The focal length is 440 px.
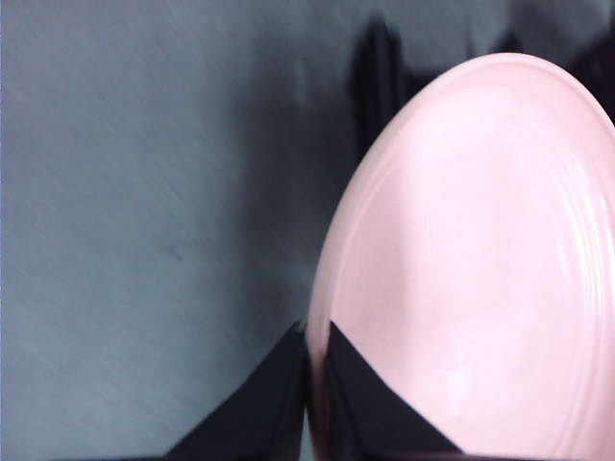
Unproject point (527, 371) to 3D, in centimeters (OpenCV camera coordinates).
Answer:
(9.3, 6.2, 19.3)

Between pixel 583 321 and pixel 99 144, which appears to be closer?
pixel 583 321

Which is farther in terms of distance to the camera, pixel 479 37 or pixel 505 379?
pixel 479 37

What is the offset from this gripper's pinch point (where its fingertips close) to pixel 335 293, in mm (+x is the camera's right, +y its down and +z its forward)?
(6, -9, 21)

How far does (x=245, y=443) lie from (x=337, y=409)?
2.5cm

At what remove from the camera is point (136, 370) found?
28.6 centimetres

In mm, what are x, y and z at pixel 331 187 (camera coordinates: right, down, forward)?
(12, -32, 319)

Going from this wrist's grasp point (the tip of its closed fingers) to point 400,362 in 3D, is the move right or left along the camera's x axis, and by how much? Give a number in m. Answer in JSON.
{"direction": "right", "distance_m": 0.029}

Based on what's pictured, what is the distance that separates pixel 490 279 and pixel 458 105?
0.244 feet

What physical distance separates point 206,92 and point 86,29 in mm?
97

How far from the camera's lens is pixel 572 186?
0.198 m

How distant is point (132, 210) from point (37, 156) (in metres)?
0.074

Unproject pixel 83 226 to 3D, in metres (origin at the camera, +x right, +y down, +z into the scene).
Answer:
(-0.157, -0.003, 0.297)

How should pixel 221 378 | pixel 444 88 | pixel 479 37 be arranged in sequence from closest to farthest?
pixel 444 88, pixel 221 378, pixel 479 37

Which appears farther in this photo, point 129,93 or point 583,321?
point 129,93

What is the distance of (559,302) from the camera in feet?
0.669

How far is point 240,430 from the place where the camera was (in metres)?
0.074

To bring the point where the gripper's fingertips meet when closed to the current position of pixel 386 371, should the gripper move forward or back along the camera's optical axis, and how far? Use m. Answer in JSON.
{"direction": "forward", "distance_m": 0.030}

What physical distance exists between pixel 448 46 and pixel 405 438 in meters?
0.341

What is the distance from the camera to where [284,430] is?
0.085 meters

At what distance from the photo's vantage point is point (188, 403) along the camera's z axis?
28.6 centimetres

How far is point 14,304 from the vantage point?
0.285 meters

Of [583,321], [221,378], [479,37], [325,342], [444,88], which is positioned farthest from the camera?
[479,37]

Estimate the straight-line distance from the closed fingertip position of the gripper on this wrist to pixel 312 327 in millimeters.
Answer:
14

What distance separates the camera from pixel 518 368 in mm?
190

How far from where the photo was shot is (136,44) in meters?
0.320

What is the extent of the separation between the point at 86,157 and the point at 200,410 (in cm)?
18.9
